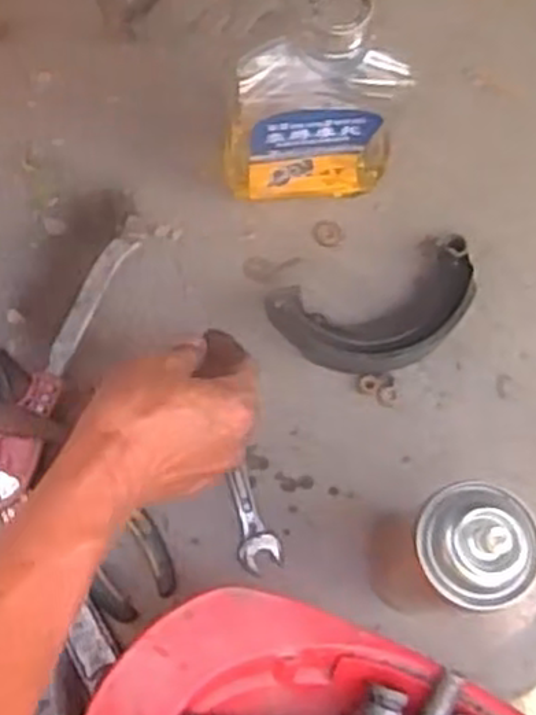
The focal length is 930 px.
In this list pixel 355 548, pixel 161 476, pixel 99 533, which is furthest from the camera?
pixel 355 548

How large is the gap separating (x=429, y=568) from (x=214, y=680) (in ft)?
0.491

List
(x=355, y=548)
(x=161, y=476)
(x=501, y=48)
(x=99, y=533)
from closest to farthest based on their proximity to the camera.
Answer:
(x=99, y=533) → (x=161, y=476) → (x=355, y=548) → (x=501, y=48)

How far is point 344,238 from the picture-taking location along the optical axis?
0.672 meters

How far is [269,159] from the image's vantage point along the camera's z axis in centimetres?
60.4

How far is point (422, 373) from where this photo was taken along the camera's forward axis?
64.6cm

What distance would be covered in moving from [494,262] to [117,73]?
0.314 meters

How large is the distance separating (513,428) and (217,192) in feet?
0.869

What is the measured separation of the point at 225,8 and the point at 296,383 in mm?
299

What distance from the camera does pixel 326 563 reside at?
613mm

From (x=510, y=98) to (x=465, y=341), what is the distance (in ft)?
0.641

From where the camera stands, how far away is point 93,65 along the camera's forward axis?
2.282 ft

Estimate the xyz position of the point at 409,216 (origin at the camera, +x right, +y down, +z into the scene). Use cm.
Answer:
(10.2, -10.3, 67.8)

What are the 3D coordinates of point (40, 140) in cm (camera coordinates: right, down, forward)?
(-16.9, -16.1, 67.6)

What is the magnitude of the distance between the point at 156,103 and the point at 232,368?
25.6 centimetres

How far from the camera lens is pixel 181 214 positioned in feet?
2.202

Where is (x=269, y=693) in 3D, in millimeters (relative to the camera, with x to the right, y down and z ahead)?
(0, 191, 546)

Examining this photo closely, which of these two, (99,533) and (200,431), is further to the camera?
(200,431)

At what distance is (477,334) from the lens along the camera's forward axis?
652 millimetres

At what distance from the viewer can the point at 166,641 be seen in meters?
0.509

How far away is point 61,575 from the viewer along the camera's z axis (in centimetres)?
41.3
